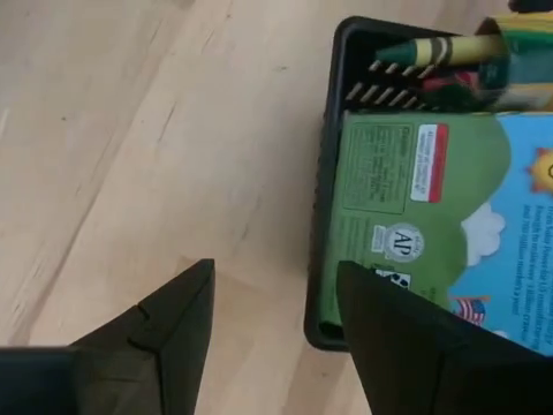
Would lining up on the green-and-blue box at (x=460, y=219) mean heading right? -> Yes
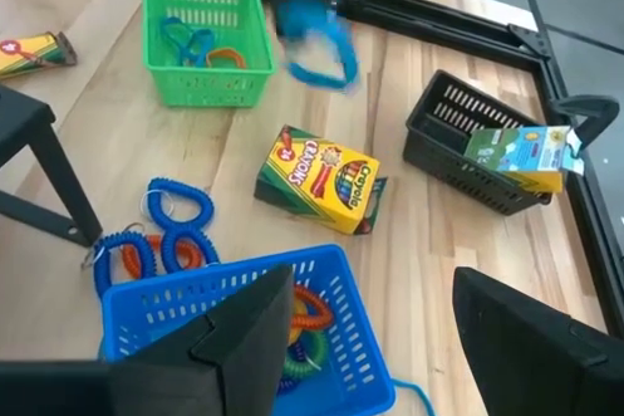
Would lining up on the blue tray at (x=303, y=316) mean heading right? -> No
